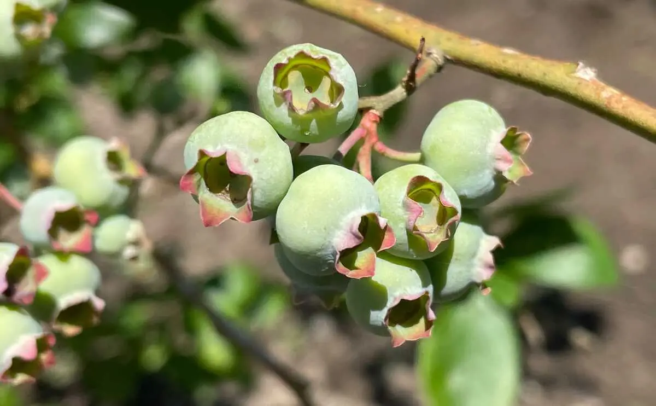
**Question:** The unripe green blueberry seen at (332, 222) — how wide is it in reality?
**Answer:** ~1.2 centimeters

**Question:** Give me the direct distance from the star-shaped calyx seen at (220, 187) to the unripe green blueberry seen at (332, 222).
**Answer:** ~1.2 centimeters

